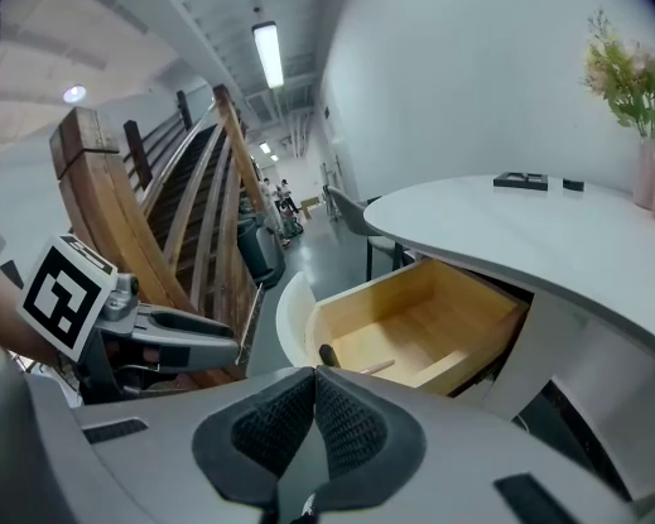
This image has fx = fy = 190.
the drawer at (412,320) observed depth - 40.1 centimeters.
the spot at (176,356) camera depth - 12.0 centimeters.
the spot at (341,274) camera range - 182.9 centimeters.
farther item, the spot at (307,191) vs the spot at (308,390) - The spot at (307,191).
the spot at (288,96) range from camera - 267.4 centimeters.
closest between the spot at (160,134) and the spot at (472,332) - The spot at (472,332).
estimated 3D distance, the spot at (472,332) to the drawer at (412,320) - 13.0 centimeters.
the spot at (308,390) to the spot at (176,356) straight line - 12.0 centimeters.
